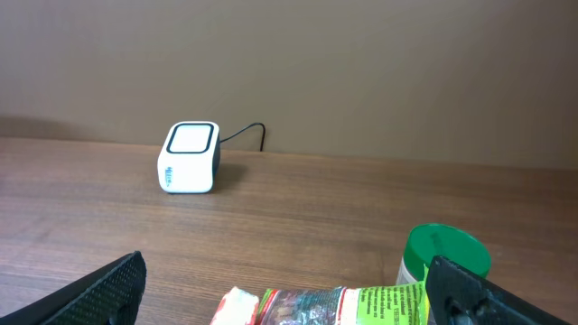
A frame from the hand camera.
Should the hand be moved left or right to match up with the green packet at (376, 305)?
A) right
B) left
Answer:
A
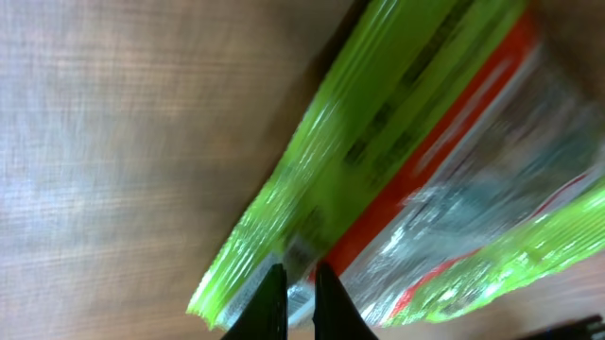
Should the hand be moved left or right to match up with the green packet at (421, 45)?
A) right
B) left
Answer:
A
